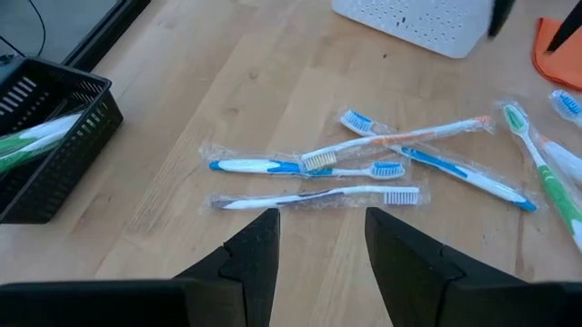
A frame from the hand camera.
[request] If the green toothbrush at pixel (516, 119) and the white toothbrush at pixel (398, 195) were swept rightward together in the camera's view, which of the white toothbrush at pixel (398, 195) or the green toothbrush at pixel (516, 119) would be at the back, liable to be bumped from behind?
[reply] the white toothbrush
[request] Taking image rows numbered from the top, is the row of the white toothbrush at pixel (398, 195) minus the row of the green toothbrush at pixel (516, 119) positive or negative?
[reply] positive
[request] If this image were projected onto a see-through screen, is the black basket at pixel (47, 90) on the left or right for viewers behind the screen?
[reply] right
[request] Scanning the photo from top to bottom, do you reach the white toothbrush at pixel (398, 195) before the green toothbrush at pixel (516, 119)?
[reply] no
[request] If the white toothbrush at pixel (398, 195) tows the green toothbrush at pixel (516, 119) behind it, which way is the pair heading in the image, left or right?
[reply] left
